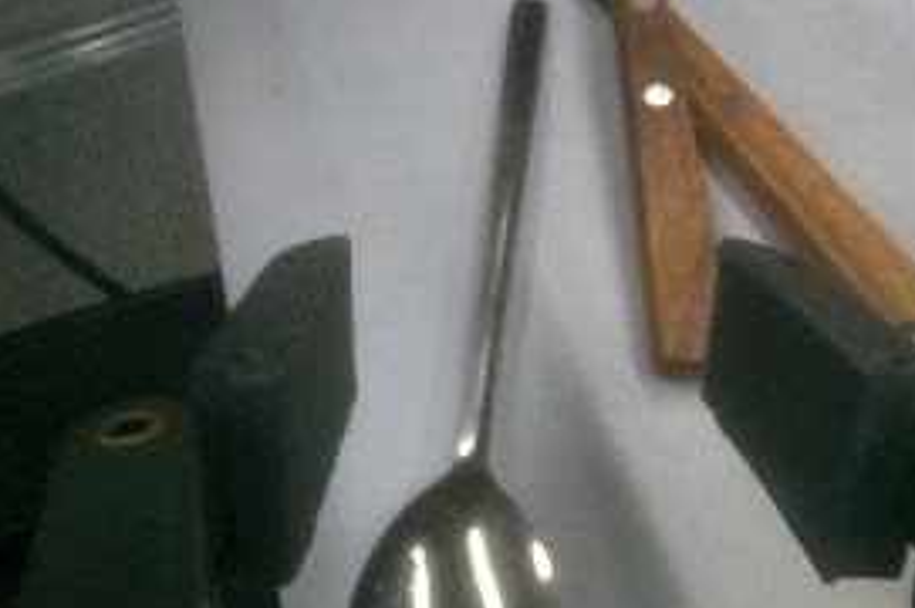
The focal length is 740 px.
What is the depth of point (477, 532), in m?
0.13
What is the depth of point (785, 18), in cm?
19.4
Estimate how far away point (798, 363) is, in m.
0.08
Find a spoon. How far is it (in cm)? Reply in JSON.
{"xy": [457, 575], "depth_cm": 11.8}
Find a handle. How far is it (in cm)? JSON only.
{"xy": [835, 234], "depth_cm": 14.9}
